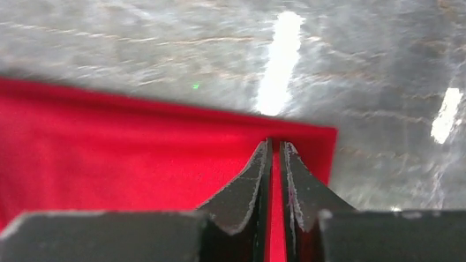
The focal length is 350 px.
The gripper's remaining advance to be level with the napkin at pixel <132, 155> is 2 cm.
The napkin at pixel <132, 155> lies to the gripper's left.
